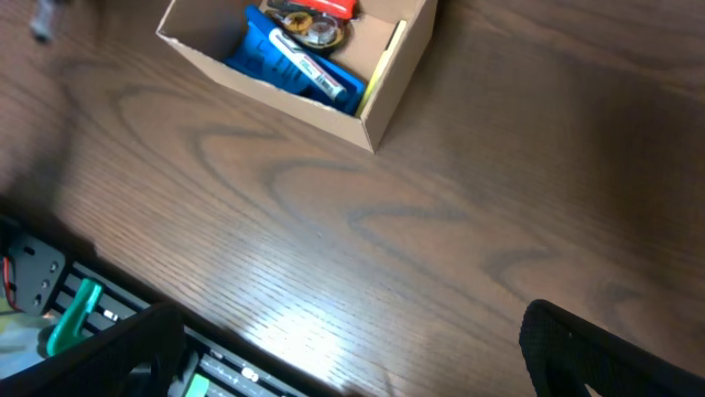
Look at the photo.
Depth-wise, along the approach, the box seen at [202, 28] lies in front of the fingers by 29 cm.
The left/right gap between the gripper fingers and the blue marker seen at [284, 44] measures 6 cm to the left.
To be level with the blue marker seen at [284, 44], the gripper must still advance 29 cm.
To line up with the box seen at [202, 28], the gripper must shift left.
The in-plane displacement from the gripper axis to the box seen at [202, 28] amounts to 14 cm to the left and 8 cm up.
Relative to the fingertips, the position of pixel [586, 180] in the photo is higher.
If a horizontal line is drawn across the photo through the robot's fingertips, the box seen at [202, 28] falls above it.
